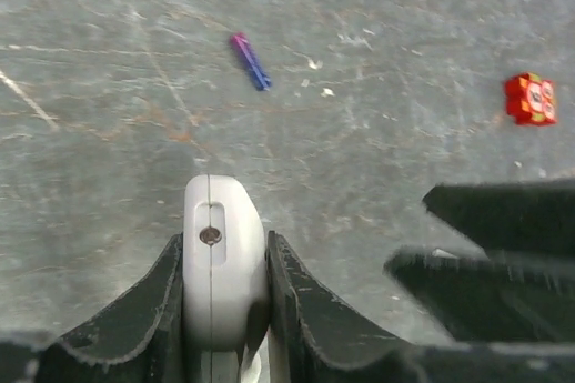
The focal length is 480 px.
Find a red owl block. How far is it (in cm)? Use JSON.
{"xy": [530, 91], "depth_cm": 50.1}
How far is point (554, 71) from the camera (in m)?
0.567
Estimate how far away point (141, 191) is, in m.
0.297
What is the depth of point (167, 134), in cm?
30.9
